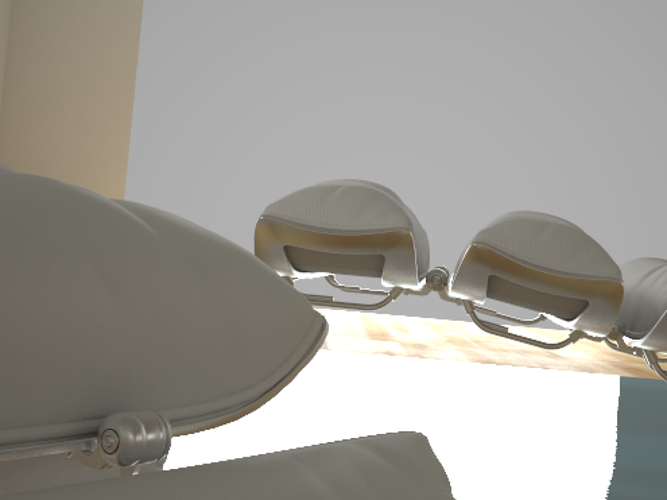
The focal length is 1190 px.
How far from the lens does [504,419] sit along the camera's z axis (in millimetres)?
2838

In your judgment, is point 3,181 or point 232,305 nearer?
point 3,181

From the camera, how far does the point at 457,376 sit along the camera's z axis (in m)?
3.74

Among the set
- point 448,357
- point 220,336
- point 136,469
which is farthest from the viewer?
point 448,357

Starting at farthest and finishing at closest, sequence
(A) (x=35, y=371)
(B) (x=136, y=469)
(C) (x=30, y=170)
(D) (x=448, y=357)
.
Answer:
(C) (x=30, y=170), (D) (x=448, y=357), (B) (x=136, y=469), (A) (x=35, y=371)

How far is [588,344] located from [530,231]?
509 centimetres

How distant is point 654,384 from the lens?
4.06 metres

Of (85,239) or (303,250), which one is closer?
(85,239)

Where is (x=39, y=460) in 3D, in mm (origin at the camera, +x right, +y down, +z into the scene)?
(-312, 223, 1291)

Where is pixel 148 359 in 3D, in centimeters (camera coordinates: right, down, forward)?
(-7, 4, 48)

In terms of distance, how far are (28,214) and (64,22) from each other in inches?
263

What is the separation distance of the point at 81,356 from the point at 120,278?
4 centimetres

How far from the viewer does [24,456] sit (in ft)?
1.41

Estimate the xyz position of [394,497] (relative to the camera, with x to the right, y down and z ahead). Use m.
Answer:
(0.02, 0.09, 0.45)

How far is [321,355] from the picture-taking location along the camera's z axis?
406 cm

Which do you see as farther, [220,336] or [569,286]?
[569,286]

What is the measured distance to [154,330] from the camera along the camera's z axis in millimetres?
477

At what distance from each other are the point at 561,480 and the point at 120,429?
177cm

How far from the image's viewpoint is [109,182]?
6856 millimetres

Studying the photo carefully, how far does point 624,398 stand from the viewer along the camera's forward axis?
355 centimetres

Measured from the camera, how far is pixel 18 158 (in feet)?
22.5

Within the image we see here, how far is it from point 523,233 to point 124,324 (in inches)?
20.2

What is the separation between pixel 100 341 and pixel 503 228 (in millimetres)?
527
